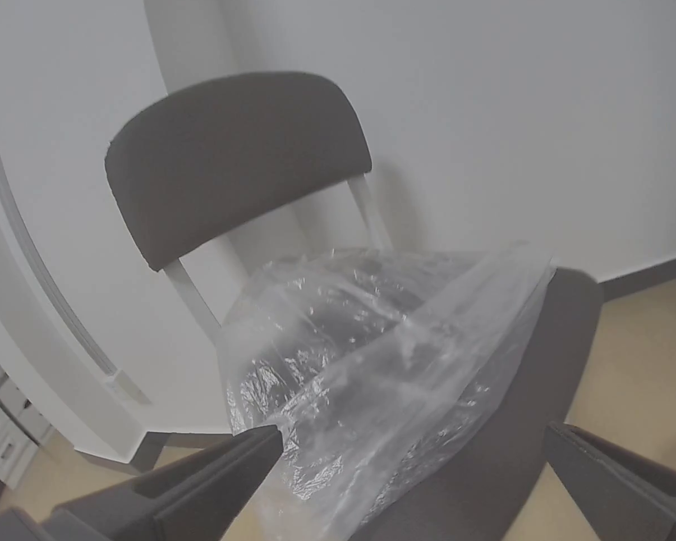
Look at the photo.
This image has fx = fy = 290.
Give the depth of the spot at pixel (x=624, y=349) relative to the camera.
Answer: Around 20.1 inches
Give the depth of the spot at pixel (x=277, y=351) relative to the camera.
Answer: Around 8.7 inches
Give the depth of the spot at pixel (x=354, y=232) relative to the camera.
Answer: Around 28.6 inches
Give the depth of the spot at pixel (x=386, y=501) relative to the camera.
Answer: Around 6.3 inches
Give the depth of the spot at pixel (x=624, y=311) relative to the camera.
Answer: Around 23.7 inches
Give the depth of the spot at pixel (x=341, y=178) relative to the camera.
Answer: Around 18.6 inches
